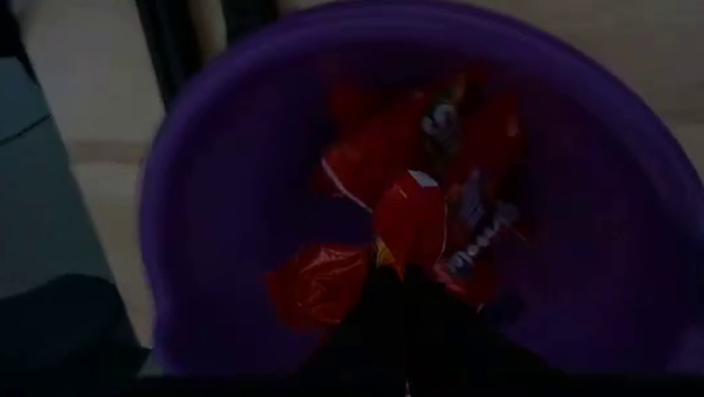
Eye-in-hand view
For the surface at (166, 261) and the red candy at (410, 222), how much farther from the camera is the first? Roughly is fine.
Roughly 4 cm
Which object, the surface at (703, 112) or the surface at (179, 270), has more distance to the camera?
The surface at (703, 112)
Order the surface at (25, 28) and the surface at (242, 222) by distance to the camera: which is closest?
The surface at (242, 222)
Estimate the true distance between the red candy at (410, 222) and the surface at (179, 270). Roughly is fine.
Roughly 9 cm
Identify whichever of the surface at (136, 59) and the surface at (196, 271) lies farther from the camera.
The surface at (136, 59)
